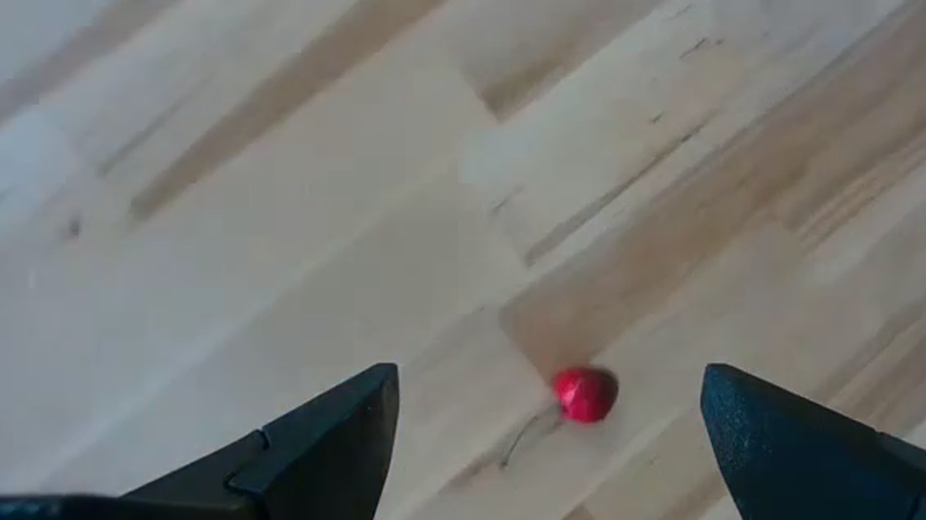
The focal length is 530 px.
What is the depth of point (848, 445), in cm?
7.1
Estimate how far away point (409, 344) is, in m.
0.19
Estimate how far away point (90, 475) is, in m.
0.17
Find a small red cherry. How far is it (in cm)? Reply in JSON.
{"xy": [584, 385], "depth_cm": 20.4}
